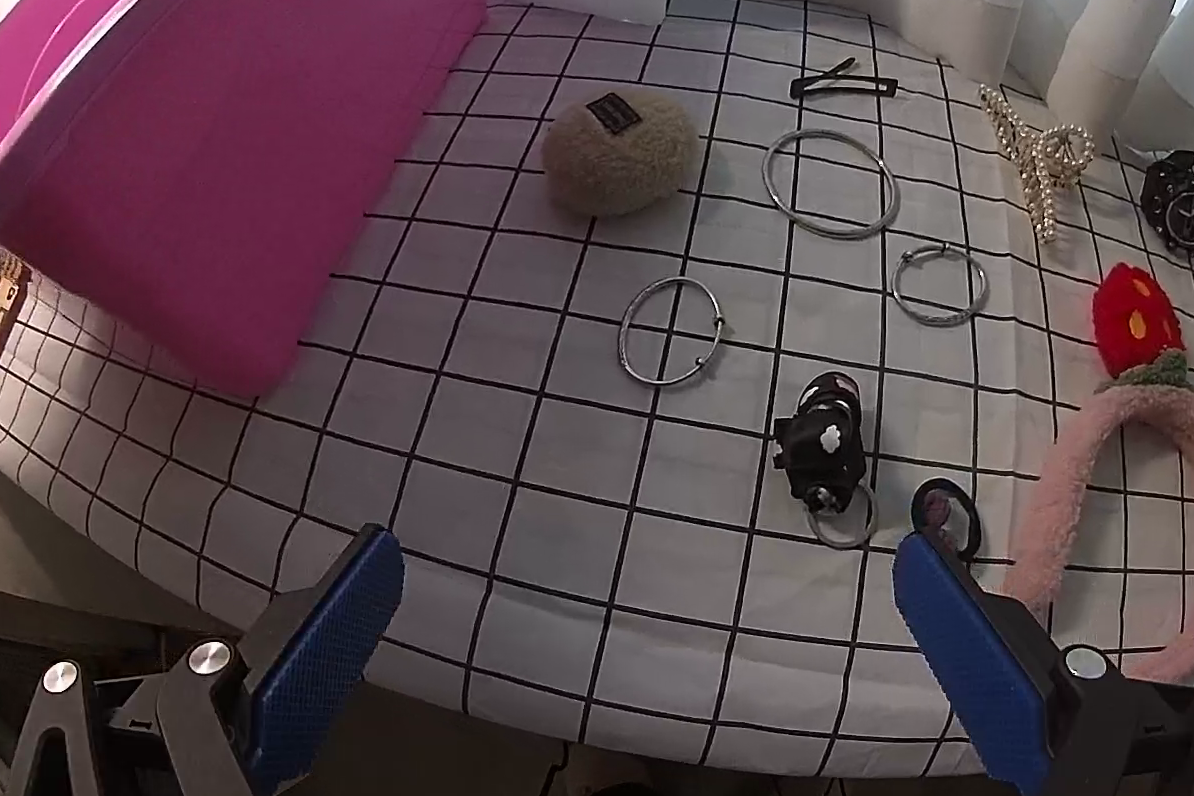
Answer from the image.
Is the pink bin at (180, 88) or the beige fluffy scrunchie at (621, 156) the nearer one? the pink bin
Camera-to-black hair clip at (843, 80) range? 334 mm
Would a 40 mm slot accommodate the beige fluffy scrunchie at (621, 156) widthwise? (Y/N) N
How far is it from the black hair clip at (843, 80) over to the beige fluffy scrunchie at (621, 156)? 170 mm
